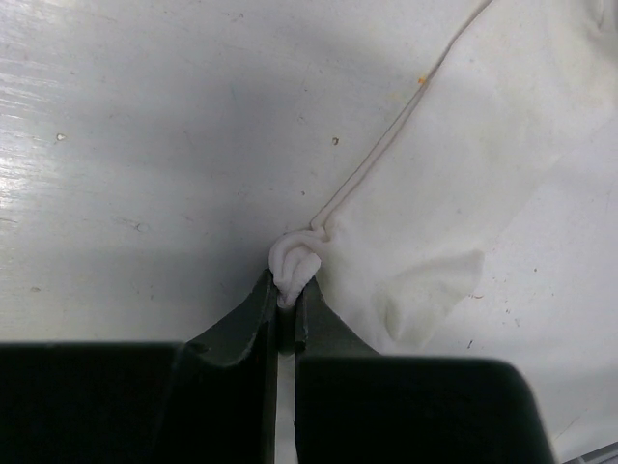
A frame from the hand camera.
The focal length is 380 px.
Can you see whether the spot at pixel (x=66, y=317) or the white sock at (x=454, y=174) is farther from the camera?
white sock at (x=454, y=174)
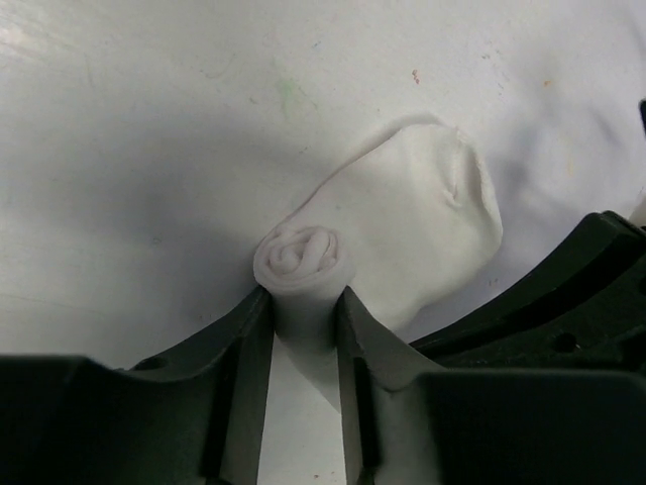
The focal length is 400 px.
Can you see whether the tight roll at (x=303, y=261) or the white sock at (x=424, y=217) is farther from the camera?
white sock
